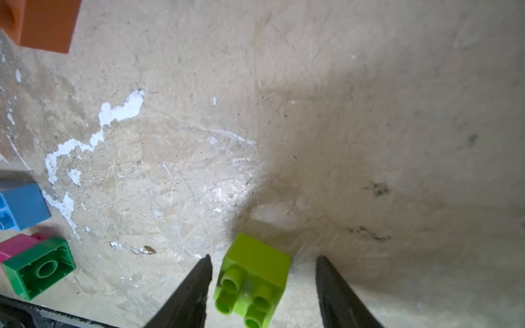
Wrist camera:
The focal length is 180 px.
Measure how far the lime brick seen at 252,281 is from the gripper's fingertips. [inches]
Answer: Approximately 0.3 inches.
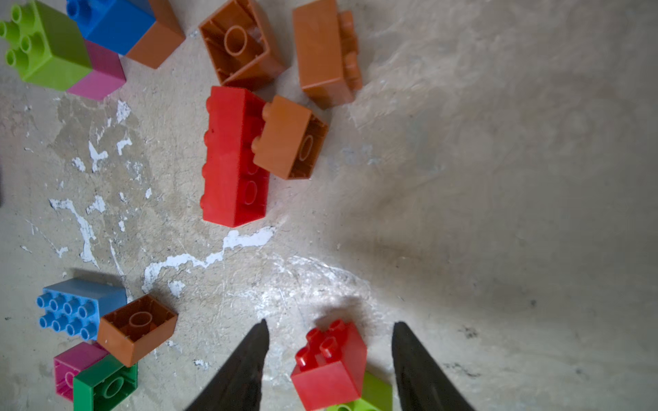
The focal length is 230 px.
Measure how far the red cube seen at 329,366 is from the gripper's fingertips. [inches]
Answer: Approximately 1.1 inches.
